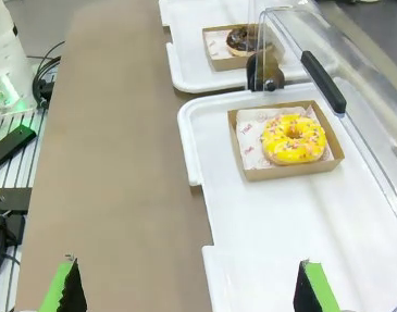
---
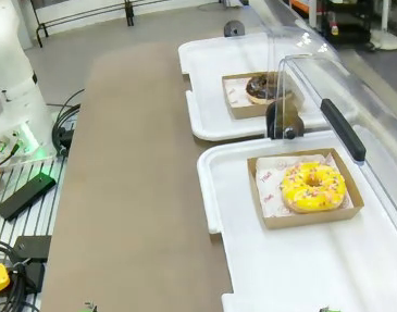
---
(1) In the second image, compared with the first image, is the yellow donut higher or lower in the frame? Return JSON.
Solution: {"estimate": "lower"}
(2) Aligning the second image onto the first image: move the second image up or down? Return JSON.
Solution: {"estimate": "up"}
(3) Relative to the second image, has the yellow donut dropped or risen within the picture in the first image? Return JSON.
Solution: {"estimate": "risen"}
